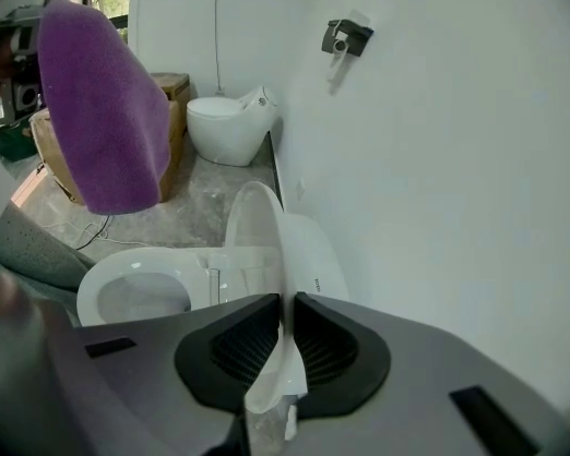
(1) Compute the depth of the surface at (293, 100) in camera coordinates. Report lengths in cm.
Solution: The surface at (293, 100) sits about 96.6 cm away.
(2) From the camera, how far is the surface at (321, 194)? Report lengths in cm.
Solution: Estimated at 64.7 cm.
(3) Find the distance between the surface at (218, 116) and the camera. Report lengths in cm.
Solution: It's 89.1 cm away.
(4) How far apart, point to point, are the surface at (135, 216) and the surface at (321, 194)? Report lengths in cm.
Solution: My estimate is 108.6 cm.
(5) Distance of the surface at (332, 120) from the lens? Report lengths in cm.
Solution: Depth: 55.5 cm.
(6) The surface at (364, 194) — depth? Report lengths in cm.
Solution: The depth is 42.7 cm.
(7) Find the difference in distance from the camera, the surface at (188, 165) versus the surface at (135, 216). Report lengths in cm.
Solution: The surface at (188, 165) is farther by 32.1 cm.
